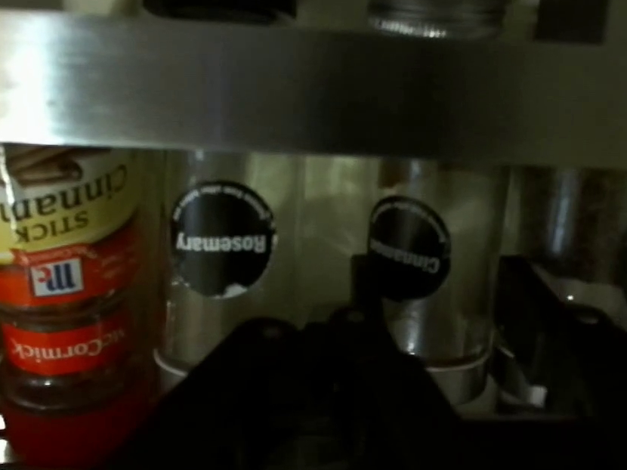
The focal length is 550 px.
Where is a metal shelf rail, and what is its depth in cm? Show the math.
Location: (298, 86)
Opposite edges: (326, 153), (332, 31)
Size in the image = √((332 − 326)² + (153 − 31)²) = 122 px
True size ≈ 2.3 cm
Depth = focal length × true size ÷ size in the image = 550 × 2.3 ÷ 122 = 10.4 cm
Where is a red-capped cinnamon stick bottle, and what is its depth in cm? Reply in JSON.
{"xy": [50, 236], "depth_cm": 13.6}
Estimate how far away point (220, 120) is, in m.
0.109
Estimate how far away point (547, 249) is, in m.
0.168
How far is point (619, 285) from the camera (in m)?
0.166
